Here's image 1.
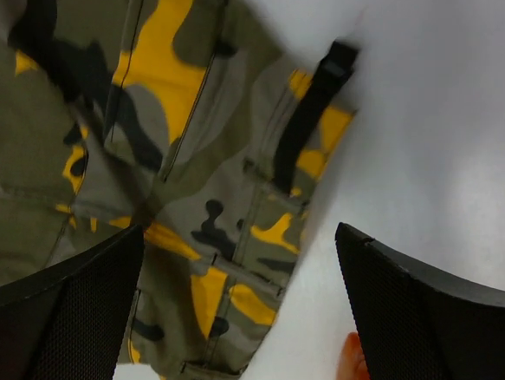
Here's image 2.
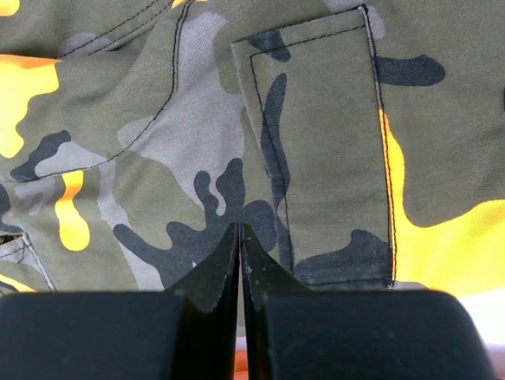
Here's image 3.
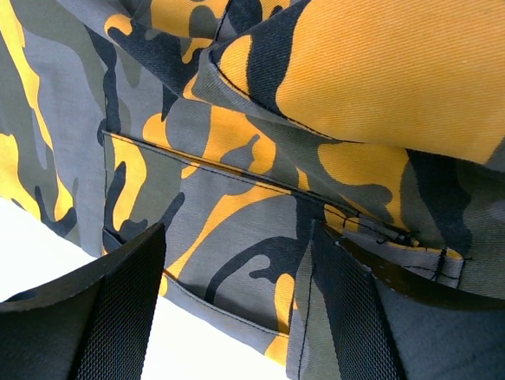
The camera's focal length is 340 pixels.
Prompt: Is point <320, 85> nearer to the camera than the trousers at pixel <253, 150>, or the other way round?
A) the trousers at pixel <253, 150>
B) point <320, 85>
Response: B

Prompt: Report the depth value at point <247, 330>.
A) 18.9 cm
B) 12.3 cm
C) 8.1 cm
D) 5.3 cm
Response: A

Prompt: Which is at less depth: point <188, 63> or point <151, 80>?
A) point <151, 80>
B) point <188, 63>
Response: B

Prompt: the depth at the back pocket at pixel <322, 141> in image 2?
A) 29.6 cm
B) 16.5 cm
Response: B

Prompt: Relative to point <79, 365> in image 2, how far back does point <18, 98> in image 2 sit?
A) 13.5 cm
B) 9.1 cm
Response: A

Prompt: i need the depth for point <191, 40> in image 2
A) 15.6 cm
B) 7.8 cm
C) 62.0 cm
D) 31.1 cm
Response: A

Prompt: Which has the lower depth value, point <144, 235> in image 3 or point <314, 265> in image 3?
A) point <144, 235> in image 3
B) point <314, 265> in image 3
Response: A

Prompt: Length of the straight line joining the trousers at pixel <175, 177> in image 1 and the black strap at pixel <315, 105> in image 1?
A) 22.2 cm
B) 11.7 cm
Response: B

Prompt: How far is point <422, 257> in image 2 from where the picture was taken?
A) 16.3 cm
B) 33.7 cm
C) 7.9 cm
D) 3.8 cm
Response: A

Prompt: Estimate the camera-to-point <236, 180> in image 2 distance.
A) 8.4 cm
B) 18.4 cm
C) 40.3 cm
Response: B

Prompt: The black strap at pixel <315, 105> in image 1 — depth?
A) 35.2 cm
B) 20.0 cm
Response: B

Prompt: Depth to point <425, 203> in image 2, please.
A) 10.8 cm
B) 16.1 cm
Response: B

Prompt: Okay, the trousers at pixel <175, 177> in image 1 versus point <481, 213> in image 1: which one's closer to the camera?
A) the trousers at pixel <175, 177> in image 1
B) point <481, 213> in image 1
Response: B

